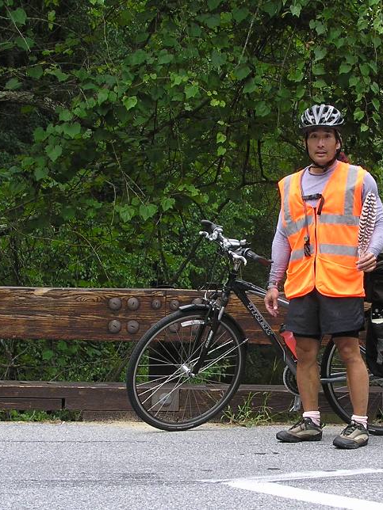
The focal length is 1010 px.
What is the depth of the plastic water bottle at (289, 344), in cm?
647.7
